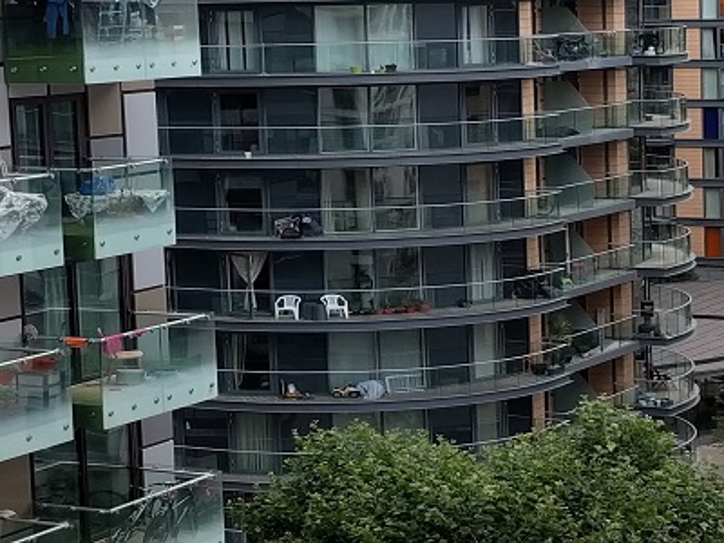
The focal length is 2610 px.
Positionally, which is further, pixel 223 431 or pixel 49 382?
pixel 223 431

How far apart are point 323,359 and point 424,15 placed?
7772mm

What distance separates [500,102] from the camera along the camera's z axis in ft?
191

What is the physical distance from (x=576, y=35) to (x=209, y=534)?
31.0 meters

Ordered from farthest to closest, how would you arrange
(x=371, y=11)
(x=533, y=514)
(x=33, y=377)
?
(x=371, y=11), (x=533, y=514), (x=33, y=377)

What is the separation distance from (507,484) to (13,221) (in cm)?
1458

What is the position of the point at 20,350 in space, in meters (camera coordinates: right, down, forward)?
(-3.83, 0.88, 29.26)

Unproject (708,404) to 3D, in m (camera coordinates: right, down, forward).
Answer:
(10.20, 3.92, 77.14)

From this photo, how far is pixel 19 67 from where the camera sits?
29.0 m

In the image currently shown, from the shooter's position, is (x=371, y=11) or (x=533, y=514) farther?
(x=371, y=11)

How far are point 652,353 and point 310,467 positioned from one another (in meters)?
24.2

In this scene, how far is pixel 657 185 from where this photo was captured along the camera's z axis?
213 ft

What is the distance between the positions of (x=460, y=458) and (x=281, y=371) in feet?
52.4

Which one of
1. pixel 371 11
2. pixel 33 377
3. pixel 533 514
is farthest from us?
pixel 371 11

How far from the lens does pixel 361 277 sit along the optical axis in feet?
187

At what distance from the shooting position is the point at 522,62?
57.9m

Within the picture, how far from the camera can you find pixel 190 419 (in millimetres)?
56831

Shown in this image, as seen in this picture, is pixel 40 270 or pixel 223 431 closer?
pixel 40 270

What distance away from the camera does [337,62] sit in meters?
55.5

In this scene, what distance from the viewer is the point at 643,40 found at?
226ft

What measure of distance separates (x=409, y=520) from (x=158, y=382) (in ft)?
35.4

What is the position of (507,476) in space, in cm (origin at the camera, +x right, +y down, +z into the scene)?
(231, 326, 4150)

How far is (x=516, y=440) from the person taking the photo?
151 feet
